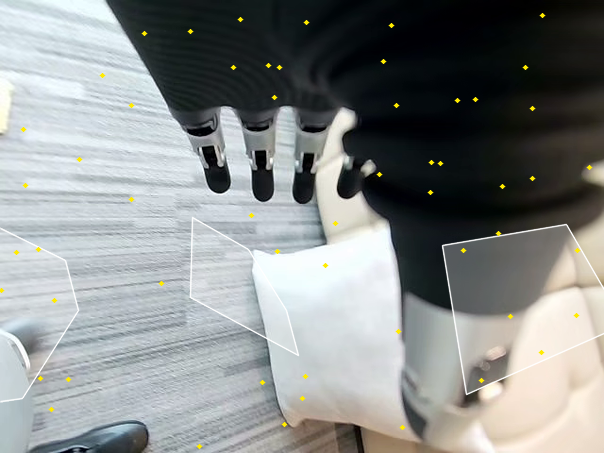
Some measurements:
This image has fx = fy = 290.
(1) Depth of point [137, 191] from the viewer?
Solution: 0.600 m
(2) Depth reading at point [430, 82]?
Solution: 0.044 m
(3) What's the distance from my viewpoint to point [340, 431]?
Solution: 0.711 m
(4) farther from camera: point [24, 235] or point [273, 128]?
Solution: Point [24, 235]
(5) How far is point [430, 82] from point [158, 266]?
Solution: 0.633 m
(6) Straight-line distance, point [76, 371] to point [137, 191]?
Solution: 0.337 m
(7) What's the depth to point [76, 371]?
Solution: 0.490 m
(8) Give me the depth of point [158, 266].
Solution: 0.588 m
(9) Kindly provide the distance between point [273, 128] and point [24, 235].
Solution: 0.581 m
